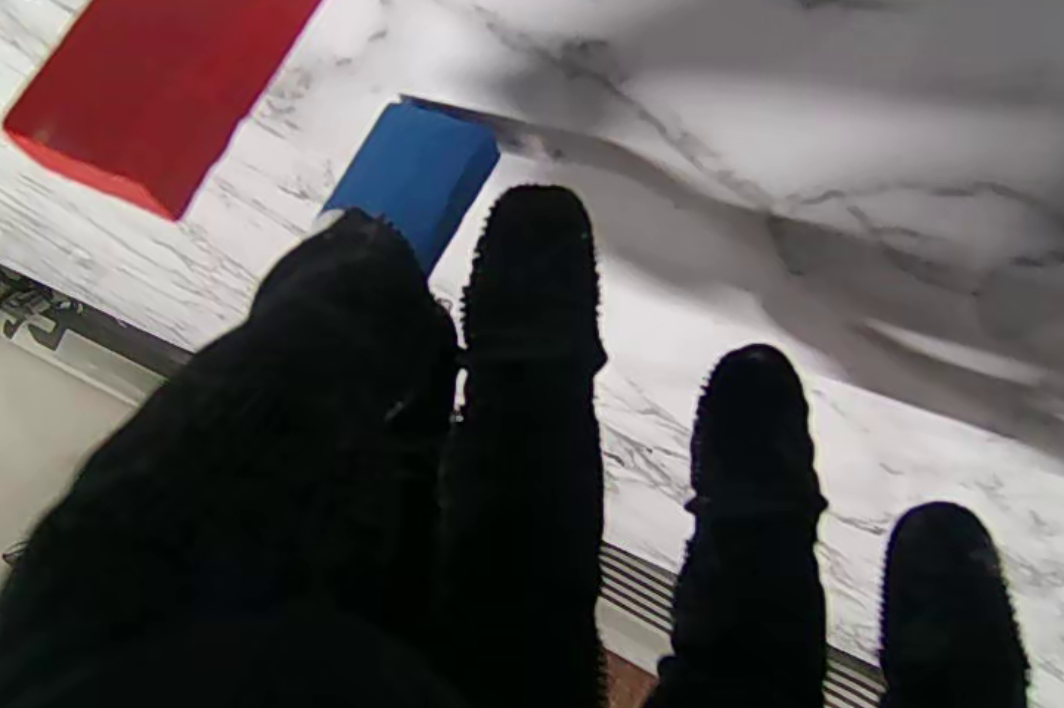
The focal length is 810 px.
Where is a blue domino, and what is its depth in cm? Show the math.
Location: (422, 165)
Opposite edges: (364, 143), (469, 206)
Size in the image = sqrt((469 - 364)**2 + (206 - 143)**2) = 122 px
Real size ~ 1.8 cm
Distance from the camera = focal length * real size / size in the image = 810 * 1.8 / 122 = 12.0 cm
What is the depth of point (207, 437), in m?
0.065
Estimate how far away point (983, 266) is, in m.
0.098
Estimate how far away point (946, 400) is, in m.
0.133
